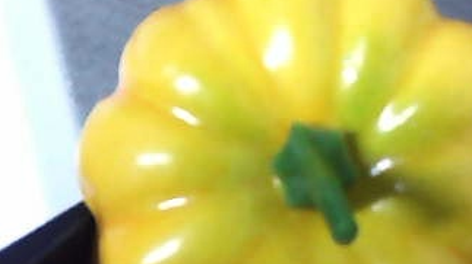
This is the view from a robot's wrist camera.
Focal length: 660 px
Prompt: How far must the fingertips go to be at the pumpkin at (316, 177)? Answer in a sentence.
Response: Distance from the claw tips to the pumpkin at (316, 177) is estimated at 1.7 inches.

